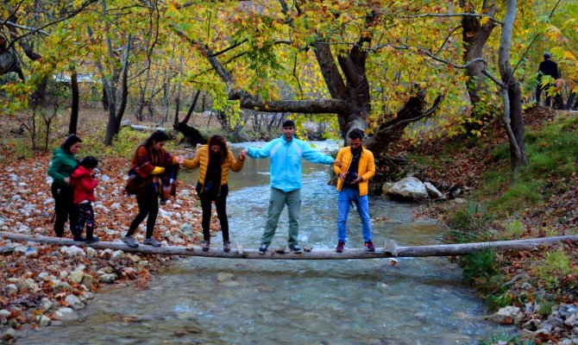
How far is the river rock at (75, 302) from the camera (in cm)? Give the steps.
Endpoints: (66, 296), (83, 307)
Actual size ≈ 27.4 cm
Apparent size = √((83 - 66)² + (307 - 296)²) = 20 px
Focal length ≈ 470 px
Distance = focal length × actual size / apparent size = 470 × 27.4 / 20 = 643.9 cm
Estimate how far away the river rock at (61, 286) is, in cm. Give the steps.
Endpoints: (54, 285), (72, 289)
Actual size ≈ 25.3 cm
Apparent size = √((72 - 54)² + (289 - 285)²) = 18 px
Distance = focal length × actual size / apparent size = 470 × 25.3 / 18 = 660.6 cm
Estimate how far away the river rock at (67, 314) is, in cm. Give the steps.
Endpoints: (54, 314), (77, 314)
Actual size ≈ 29.2 cm
Apparent size = 77 - 54 = 23 px
Distance = focal length × actual size / apparent size = 470 × 29.2 / 23 = 596.7 cm
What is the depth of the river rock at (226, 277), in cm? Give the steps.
Endpoints: (216, 276), (233, 278)
Actual size ≈ 29.8 cm
Apparent size = √((233 - 216)² + (278 - 276)²) = 17 px
Distance = focal length × actual size / apparent size = 470 × 29.8 / 17 = 823.9 cm
